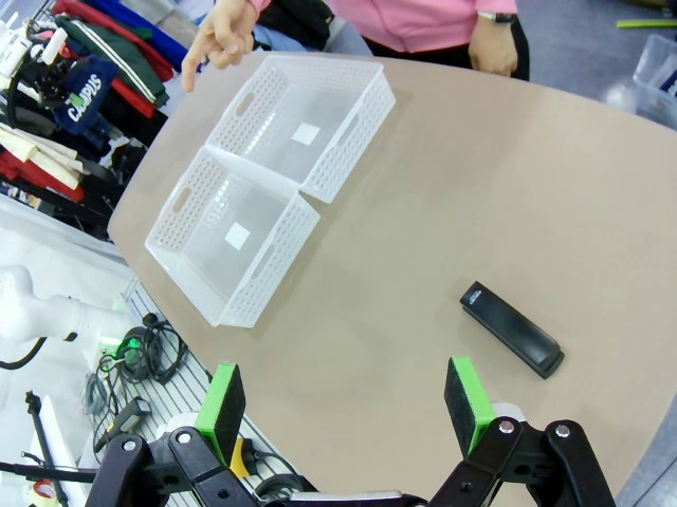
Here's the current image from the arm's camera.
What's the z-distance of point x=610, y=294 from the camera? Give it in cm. roughly 32.2 cm
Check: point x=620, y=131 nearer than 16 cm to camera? no
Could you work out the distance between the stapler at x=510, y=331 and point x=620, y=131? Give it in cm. roughly 28.9 cm
